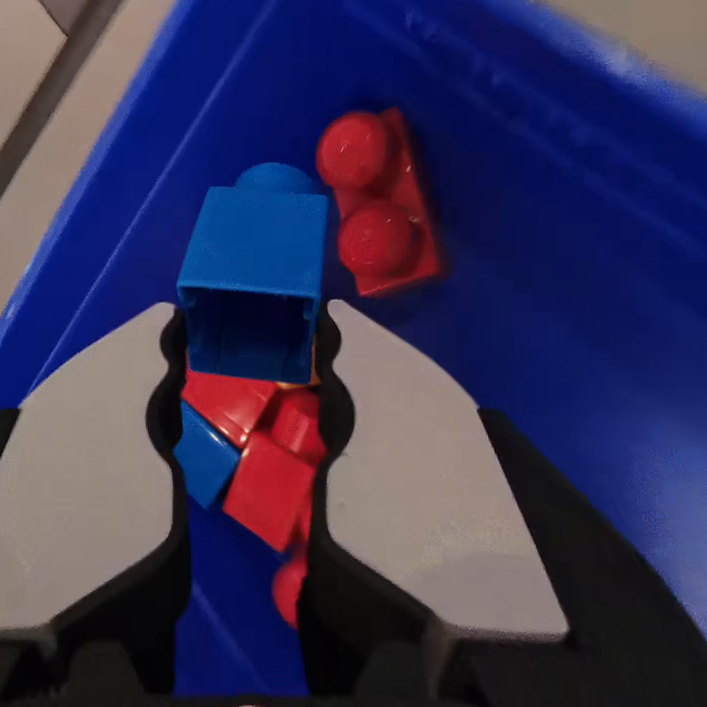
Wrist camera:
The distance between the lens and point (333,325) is 0.116m.
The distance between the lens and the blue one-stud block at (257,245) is 0.125m.
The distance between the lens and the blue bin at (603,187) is 0.164m.
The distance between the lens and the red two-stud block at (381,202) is 0.199m.
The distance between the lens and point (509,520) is 0.079m.
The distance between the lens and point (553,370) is 0.216m.
